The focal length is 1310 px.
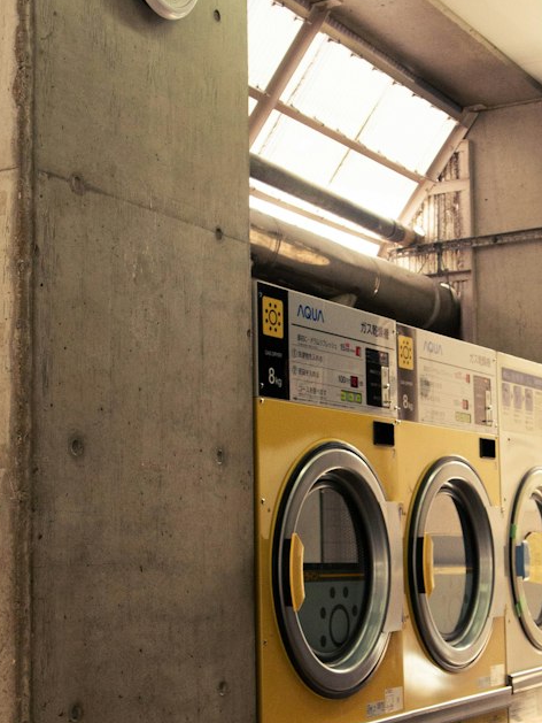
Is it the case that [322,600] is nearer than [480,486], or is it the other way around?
[322,600]

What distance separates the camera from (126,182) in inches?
134

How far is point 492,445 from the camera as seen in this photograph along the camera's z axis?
5.31m

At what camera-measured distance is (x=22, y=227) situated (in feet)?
10.1

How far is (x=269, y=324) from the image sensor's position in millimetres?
3899

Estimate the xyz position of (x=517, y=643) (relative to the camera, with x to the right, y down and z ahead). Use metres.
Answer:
(1.02, 1.17, 5.32)

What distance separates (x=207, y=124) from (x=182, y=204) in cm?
28

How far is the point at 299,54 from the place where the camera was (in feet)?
18.7

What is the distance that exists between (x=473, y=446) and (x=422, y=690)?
1.05 metres

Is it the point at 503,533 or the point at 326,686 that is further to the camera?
the point at 503,533

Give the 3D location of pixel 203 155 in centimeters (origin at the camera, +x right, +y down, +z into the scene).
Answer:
(-19, -57, 372)

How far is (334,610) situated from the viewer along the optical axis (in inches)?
166

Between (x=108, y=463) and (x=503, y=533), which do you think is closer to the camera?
(x=108, y=463)

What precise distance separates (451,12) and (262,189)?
1191 mm

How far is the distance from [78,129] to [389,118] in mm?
3446

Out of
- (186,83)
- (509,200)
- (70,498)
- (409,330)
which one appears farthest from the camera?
(509,200)

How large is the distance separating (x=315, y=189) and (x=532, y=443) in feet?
4.96

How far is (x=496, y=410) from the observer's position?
538cm

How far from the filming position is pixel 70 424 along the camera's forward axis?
3126 mm

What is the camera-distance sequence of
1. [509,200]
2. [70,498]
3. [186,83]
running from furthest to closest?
[509,200] → [186,83] → [70,498]

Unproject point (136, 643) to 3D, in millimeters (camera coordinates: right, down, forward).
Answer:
(-337, 704, 3255)

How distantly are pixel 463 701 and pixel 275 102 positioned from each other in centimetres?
259

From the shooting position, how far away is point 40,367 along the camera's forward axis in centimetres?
306
